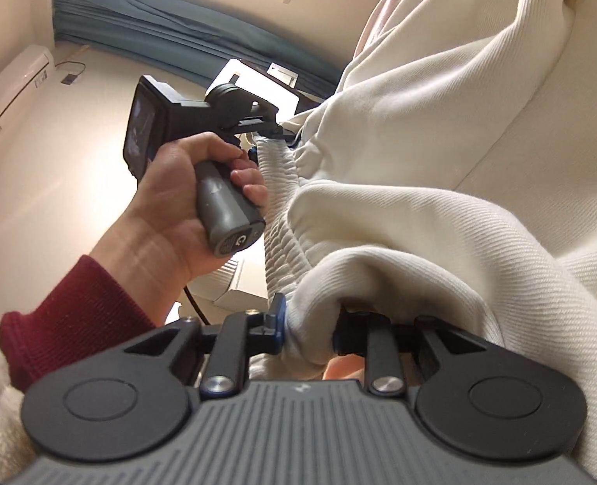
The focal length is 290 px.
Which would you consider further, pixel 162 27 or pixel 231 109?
pixel 162 27

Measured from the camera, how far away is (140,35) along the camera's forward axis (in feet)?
3.878

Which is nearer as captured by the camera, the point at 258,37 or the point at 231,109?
the point at 231,109

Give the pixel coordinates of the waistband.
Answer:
(277,208)

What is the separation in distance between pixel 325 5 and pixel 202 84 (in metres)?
0.899

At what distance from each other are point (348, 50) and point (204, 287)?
4.484 ft

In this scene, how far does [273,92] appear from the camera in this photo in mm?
1104

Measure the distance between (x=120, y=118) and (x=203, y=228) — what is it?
154.7cm

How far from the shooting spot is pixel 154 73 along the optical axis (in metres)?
1.436

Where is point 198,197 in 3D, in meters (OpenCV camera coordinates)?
(-0.079, -0.035, 0.216)

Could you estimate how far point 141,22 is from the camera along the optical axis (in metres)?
1.101

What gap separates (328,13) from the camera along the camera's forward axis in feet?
3.664

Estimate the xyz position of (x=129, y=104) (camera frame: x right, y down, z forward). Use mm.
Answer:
(-974, -786, 1313)

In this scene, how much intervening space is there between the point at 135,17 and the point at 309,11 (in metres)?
0.984

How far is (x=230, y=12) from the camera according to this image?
118.0 cm

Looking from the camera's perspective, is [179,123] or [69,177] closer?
[179,123]

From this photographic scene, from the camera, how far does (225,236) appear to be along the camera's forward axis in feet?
0.660

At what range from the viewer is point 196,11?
1118 mm
